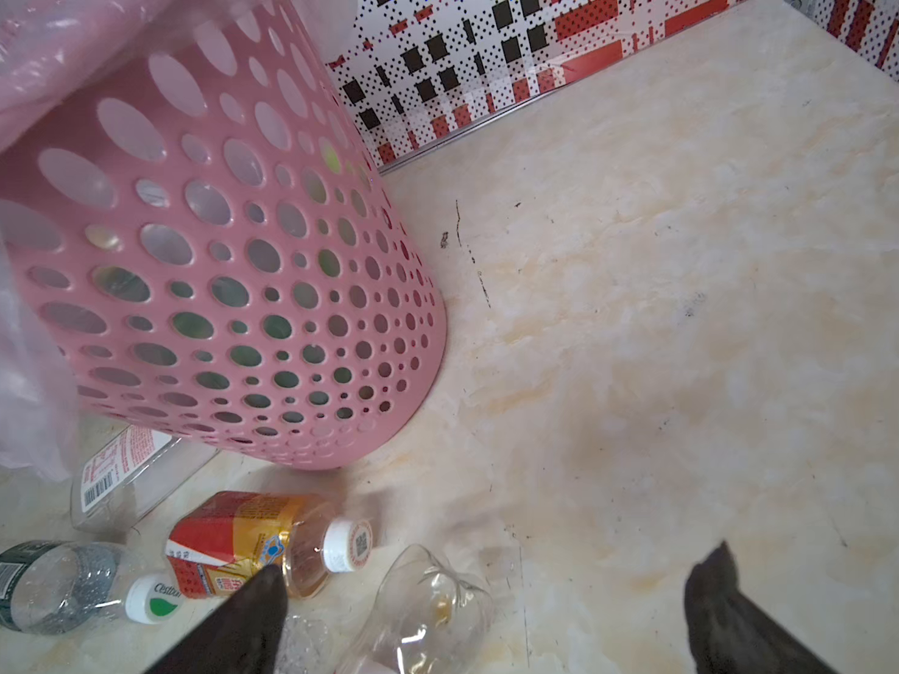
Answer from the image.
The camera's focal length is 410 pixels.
grip width for the white cap at <351, 534> - 3.0 centimeters.
